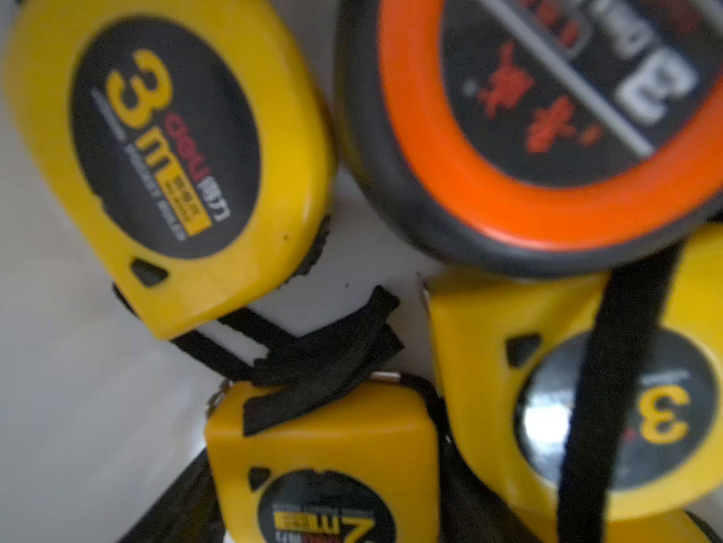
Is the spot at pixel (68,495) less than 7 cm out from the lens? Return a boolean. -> False
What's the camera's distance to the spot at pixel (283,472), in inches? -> Somewhere near 3 in.
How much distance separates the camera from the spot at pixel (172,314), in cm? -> Somewhere near 6 cm.
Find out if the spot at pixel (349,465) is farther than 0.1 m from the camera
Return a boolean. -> False
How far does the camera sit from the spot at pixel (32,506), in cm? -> It's roughly 12 cm from the lens.
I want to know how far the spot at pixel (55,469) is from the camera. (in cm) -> About 11 cm from the camera.
